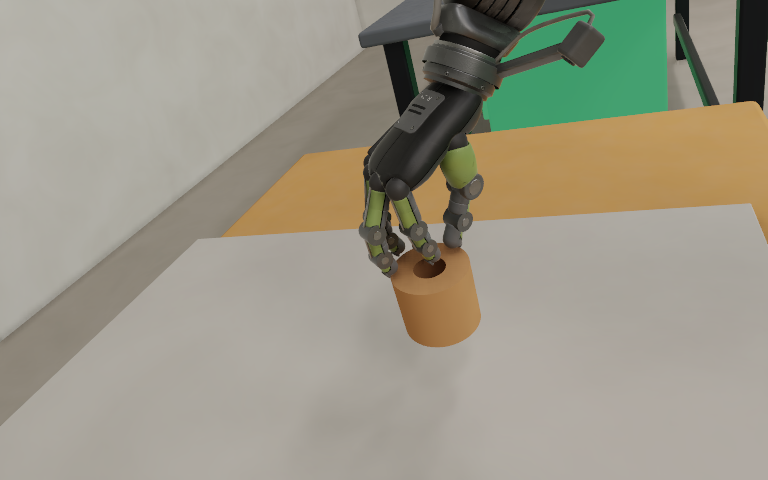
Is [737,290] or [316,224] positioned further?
[316,224]

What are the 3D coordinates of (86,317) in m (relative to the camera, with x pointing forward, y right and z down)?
(2.523, -1.256, 0.327)

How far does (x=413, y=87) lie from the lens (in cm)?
201.1

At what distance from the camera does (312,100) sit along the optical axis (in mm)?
4867

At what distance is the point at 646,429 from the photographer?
463 millimetres

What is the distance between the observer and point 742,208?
692 millimetres

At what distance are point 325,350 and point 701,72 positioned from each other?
244.1 centimetres

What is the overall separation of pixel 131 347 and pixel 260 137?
368.4 cm

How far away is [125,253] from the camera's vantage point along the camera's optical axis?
3.025m

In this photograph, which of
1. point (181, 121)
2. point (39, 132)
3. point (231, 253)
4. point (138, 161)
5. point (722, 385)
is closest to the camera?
point (722, 385)

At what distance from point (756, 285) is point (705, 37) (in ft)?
12.748

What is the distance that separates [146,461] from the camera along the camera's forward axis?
0.566 meters

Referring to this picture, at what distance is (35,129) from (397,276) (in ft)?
9.132

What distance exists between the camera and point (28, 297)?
2.647 m

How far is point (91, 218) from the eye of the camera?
2978 millimetres

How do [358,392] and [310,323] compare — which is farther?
[310,323]

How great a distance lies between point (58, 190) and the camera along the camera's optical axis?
2813 mm

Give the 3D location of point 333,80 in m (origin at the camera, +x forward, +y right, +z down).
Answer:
(5.320, -0.449, -1.420)

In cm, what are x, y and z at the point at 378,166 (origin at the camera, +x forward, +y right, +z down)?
(46.6, -0.4, -5.7)

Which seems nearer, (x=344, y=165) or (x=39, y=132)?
(x=344, y=165)

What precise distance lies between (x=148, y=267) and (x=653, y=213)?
2.535 meters

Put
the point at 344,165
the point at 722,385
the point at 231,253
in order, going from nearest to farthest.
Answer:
the point at 722,385, the point at 231,253, the point at 344,165

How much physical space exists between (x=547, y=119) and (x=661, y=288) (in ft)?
7.479
